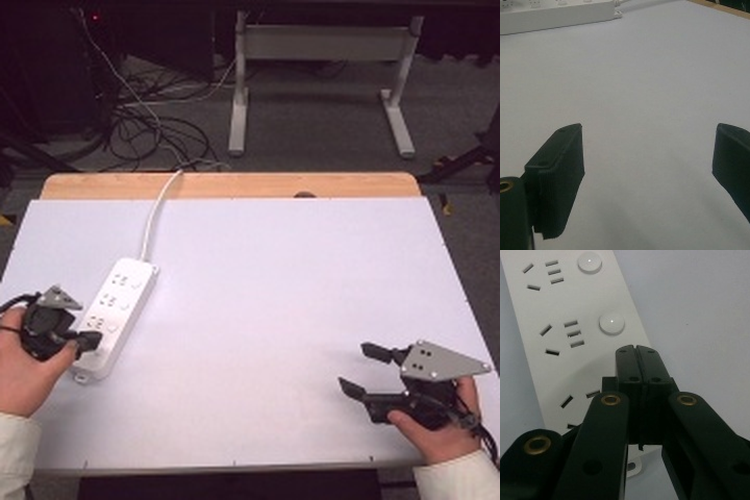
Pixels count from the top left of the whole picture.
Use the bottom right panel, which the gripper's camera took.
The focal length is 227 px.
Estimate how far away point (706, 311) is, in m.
0.172
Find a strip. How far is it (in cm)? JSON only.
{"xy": [570, 312], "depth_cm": 13.0}
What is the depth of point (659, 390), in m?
0.081
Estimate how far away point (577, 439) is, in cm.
6.0
